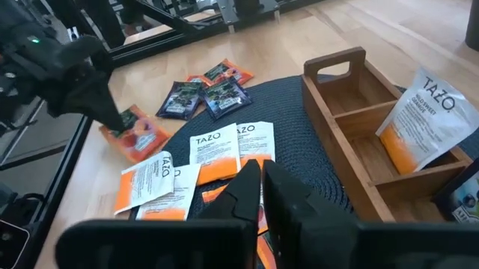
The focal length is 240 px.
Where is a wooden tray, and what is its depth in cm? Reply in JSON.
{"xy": [349, 100], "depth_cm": 30.4}
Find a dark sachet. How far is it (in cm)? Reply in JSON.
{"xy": [182, 101], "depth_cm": 39.5}
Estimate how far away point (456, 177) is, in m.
0.176
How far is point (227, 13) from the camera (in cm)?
55.8
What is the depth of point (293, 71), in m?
0.391
